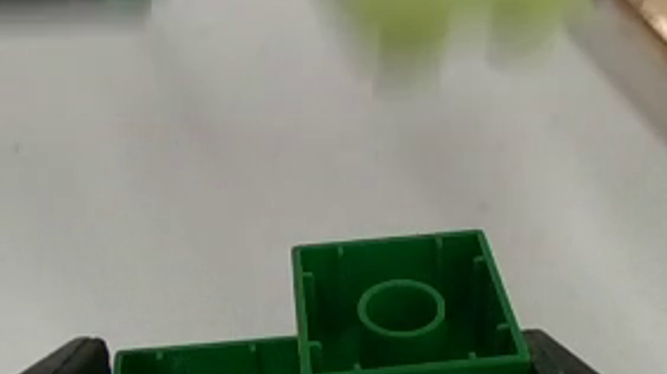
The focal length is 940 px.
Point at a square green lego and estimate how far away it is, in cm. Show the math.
Pixel: (412, 344)
Opposite edges: (300, 360), (524, 341)
Apparent size = √((524 - 300)² + (360 - 341)²) = 225 px
Physical size ≈ 3.1 cm
Depth = focal length × physical size / apparent size = 940 × 3.1 / 225 = 13.0 cm
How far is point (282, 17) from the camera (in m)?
0.350
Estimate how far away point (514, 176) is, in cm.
30.6
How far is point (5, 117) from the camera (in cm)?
39.9
